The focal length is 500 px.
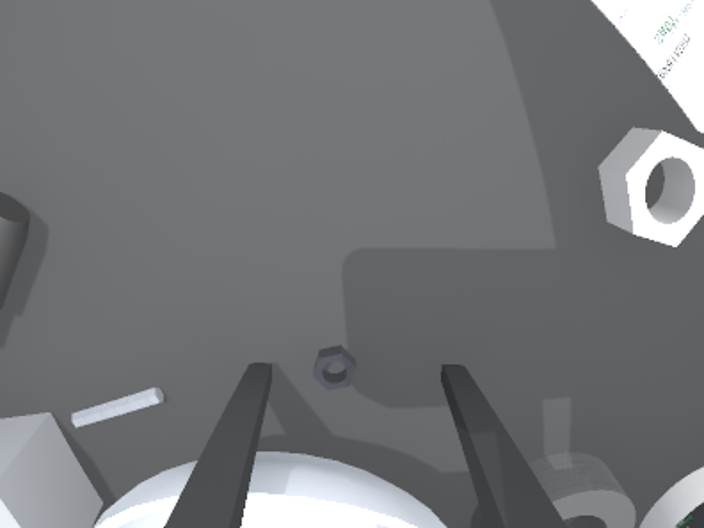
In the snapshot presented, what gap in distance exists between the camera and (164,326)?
123 mm

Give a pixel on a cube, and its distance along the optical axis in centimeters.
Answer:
[11,495], 10.0 centimeters

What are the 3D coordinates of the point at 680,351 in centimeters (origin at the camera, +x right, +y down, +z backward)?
(10.3, 2.8, -13.4)

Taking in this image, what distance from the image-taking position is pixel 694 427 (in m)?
0.145

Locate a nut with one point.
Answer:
(335,377)

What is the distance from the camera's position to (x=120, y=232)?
115mm

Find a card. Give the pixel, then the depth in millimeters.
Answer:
[696, 6], 102 millimeters

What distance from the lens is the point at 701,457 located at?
150 mm

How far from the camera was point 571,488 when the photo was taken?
0.127 metres

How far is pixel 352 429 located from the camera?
135 mm

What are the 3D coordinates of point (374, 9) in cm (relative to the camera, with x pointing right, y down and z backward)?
(0.5, -5.7, -10.2)

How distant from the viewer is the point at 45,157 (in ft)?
0.354

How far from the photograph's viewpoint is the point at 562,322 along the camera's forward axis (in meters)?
0.128
